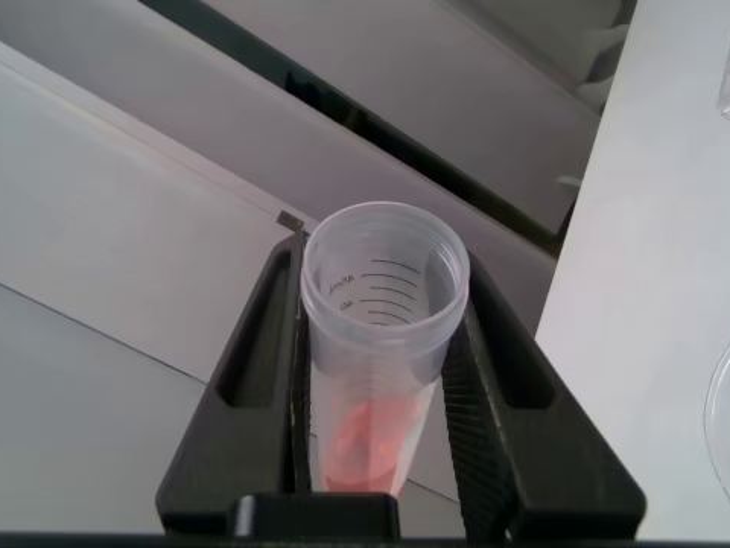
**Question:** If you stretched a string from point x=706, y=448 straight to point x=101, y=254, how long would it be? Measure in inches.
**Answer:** 34.7

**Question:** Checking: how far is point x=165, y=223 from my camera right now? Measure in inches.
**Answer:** 31.6

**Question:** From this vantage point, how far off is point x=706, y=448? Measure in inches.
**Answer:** 9.5

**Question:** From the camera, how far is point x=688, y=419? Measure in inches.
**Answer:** 10.1

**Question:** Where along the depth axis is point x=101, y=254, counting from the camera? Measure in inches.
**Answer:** 33.3

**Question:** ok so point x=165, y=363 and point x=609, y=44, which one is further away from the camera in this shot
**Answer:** point x=609, y=44

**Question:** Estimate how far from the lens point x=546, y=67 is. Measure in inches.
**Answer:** 66.3

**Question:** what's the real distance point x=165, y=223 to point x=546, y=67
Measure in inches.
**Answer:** 55.9

